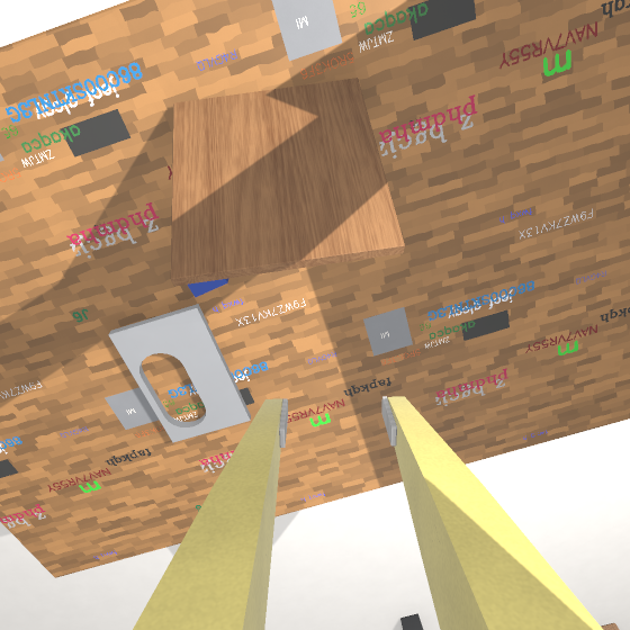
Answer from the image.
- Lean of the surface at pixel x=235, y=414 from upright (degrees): 90
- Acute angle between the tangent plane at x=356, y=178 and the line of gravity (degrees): 35
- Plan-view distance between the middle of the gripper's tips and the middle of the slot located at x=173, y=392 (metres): 0.24
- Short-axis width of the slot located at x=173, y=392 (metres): 0.05
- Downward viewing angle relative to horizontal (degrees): 62
